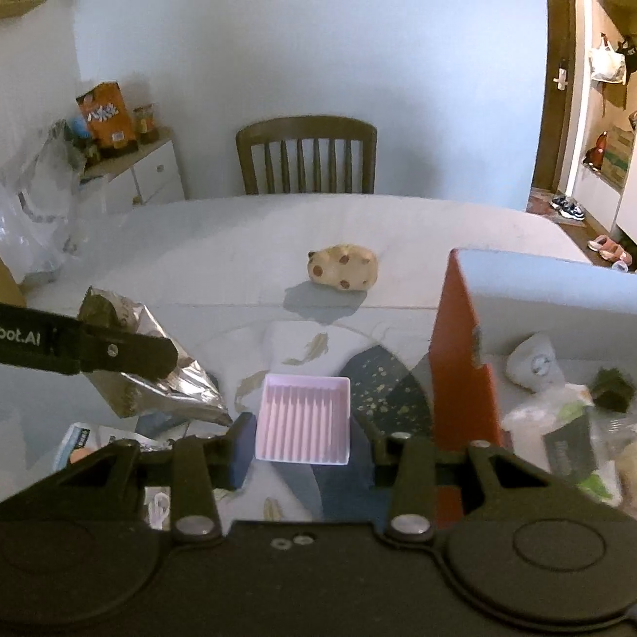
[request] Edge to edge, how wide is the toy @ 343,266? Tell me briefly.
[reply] Width-wise, the toy @ 343,266 comes in at 46 millimetres.
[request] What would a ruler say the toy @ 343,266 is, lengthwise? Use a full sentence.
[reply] Judging from the image, the toy @ 343,266 is about 72 millimetres long.
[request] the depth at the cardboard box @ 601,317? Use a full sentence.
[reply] The image puts the cardboard box @ 601,317 at a depth of 252 millimetres.
